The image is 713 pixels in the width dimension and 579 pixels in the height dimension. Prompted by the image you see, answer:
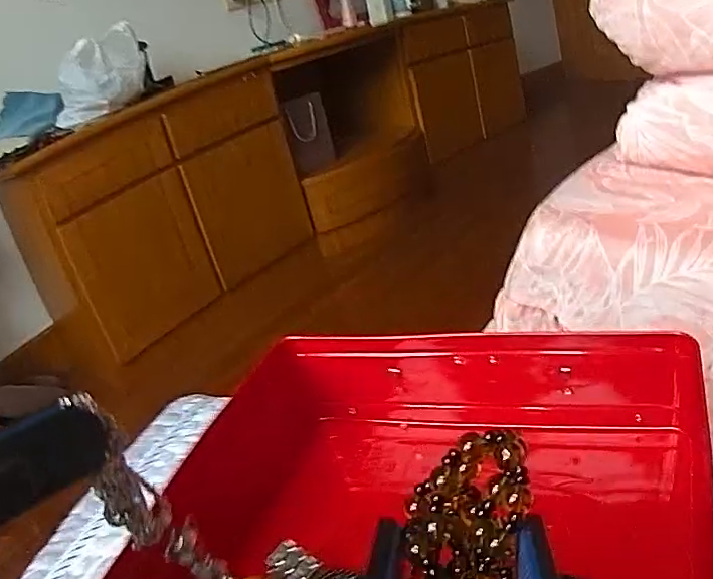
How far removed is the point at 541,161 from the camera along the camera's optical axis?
7.575ft

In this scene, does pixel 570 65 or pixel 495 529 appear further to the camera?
pixel 570 65

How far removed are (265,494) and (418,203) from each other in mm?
1879

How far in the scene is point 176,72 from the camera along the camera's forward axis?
204.9cm

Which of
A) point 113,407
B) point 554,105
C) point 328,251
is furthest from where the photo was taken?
point 554,105

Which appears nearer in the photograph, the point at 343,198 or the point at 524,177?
the point at 343,198

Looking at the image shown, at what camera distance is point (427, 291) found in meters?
1.588

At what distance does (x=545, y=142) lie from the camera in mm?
2546

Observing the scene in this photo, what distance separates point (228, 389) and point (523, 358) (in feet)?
3.802

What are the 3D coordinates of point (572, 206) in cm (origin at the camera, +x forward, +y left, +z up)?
(74.5, -26.9, 11.0)

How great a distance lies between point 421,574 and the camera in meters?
0.112

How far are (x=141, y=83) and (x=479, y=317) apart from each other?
1.143 m

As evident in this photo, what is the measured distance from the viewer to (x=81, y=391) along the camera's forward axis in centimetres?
160.5

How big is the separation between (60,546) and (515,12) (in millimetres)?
3751

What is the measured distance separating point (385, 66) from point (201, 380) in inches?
53.75

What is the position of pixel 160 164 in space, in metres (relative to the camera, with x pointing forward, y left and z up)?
(1.582, 0.529, 0.342)

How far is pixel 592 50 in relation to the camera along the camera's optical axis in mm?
3624

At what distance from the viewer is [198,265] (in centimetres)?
170.9

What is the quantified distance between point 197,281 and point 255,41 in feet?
3.552

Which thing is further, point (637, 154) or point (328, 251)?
point (328, 251)

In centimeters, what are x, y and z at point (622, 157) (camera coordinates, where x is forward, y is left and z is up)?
(81.8, -37.3, 20.0)

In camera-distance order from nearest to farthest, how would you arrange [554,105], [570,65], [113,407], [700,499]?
[700,499], [113,407], [554,105], [570,65]

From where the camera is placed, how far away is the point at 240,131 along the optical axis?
1.746 metres
